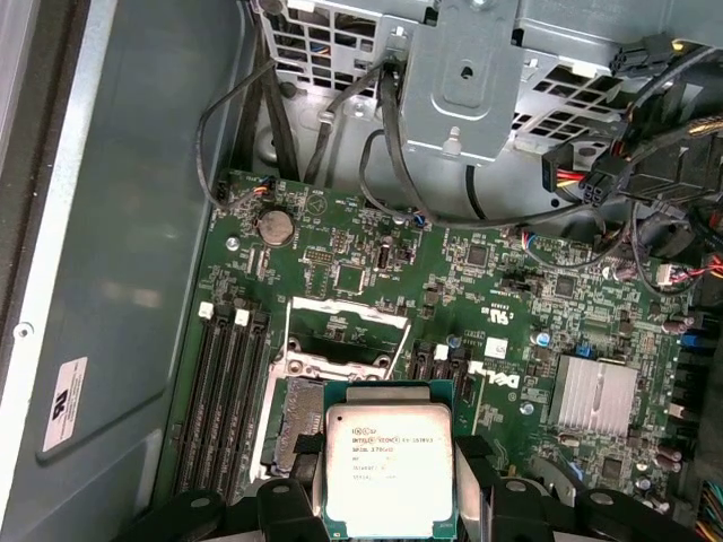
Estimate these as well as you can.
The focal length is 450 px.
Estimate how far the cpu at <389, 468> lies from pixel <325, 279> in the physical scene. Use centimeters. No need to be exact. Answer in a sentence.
A straight line from pixel <325, 279> to the cpu at <389, 468> would be 14cm long.
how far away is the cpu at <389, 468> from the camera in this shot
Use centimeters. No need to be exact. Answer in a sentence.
Relative to the camera, the cpu at <389, 468> sits at a depth of 14cm.
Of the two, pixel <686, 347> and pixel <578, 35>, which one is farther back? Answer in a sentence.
Checking pixel <686, 347> against pixel <578, 35>, the farther from the camera turns out to be pixel <686, 347>.
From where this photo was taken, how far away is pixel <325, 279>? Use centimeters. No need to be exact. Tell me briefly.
Pixel <325, 279> is at a depth of 27cm.
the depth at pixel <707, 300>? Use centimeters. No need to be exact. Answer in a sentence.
The distance from the camera to pixel <707, 300> comes out to 28cm.
